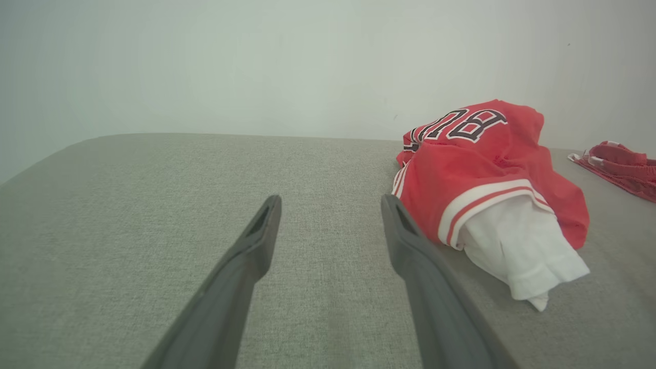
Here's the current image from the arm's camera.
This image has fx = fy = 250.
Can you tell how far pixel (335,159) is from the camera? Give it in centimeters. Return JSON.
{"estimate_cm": 34.8}
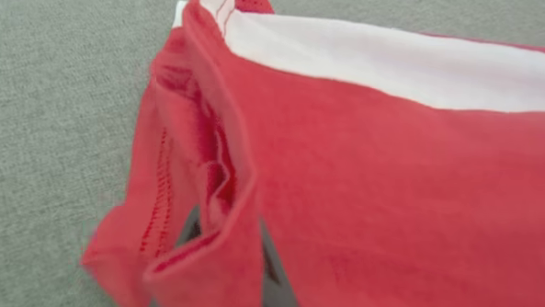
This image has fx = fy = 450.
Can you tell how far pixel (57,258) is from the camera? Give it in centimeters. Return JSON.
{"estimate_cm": 11.1}
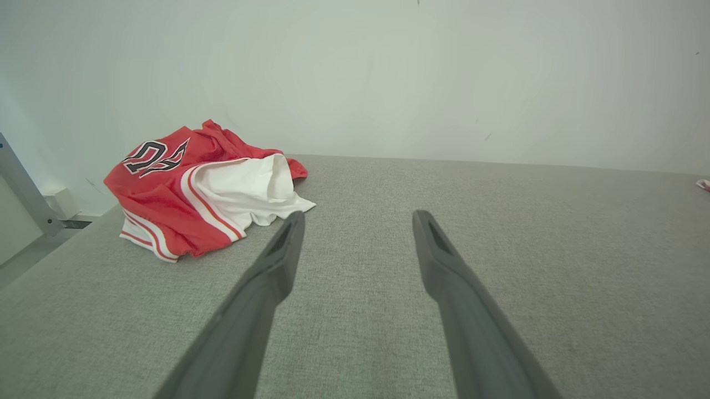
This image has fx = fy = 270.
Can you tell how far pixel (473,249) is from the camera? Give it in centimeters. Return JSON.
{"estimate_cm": 25.2}
